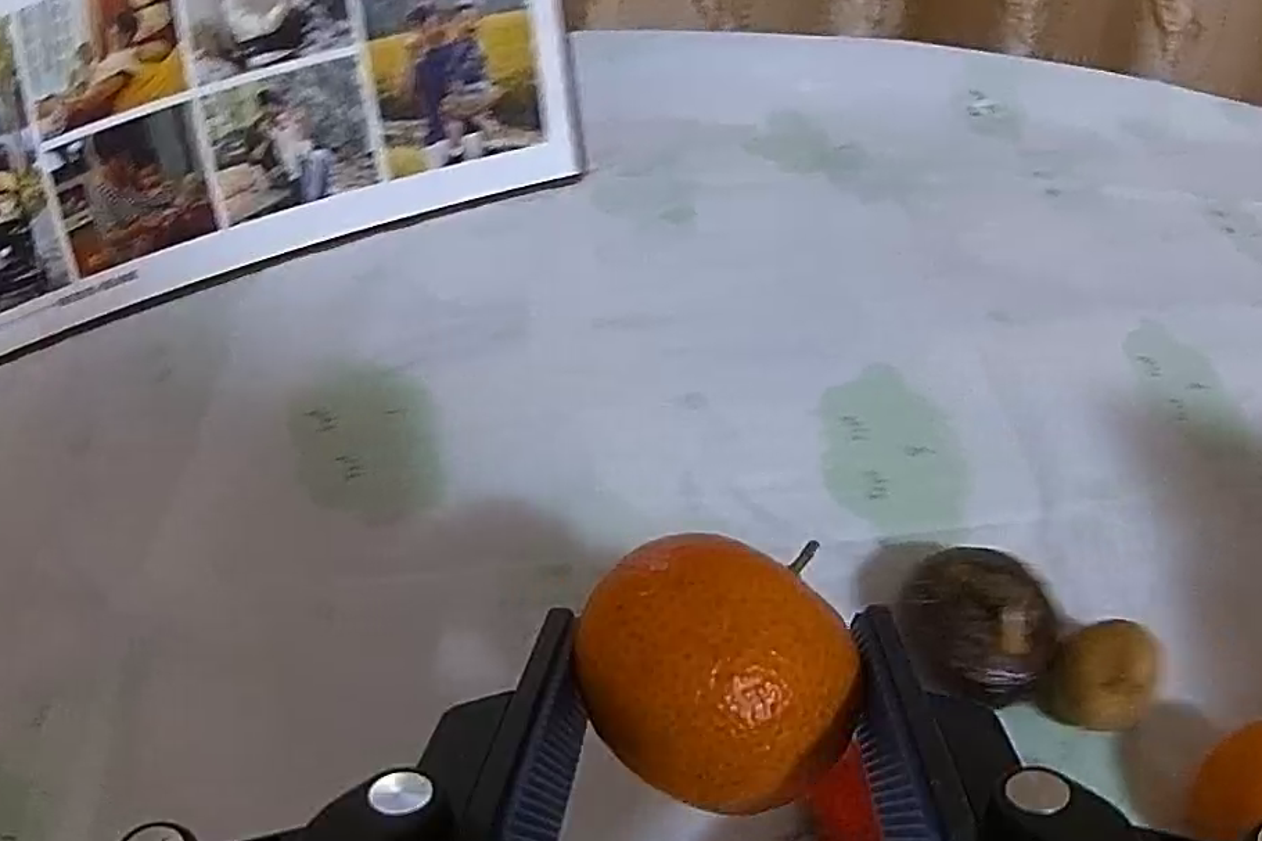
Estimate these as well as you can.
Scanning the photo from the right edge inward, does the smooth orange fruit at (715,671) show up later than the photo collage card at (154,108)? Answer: no
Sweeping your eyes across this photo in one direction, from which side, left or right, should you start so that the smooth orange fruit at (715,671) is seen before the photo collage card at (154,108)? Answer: right
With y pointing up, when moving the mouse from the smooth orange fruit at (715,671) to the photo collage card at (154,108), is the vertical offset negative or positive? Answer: positive
